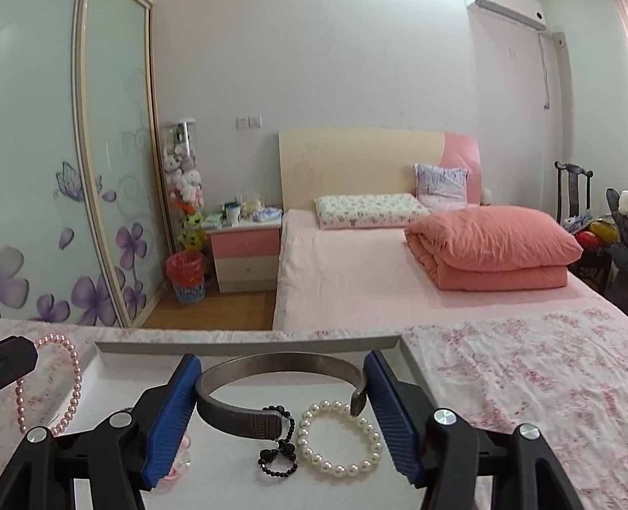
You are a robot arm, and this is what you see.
The 3D distance between pixel (449, 275) and pixel (145, 210) comes to 180 cm.
Comparing pixel (449, 275) with pixel (145, 210), the nearer to the camera is pixel (449, 275).
Pixel (274, 153) lies at a distance from pixel (313, 242) of about 86 cm.
In camera coordinates, pixel (526, 214) has a depth of 109 cm.
From pixel (86, 391) to pixel (507, 216) it is 138 cm.
From where the picture was taken, pixel (86, 391) is about 23 cm away.
The distance from the camera to pixel (274, 153) exceeds that to pixel (507, 216) by 97 cm.
The distance between the camera and pixel (313, 242) comes out to 157 cm.
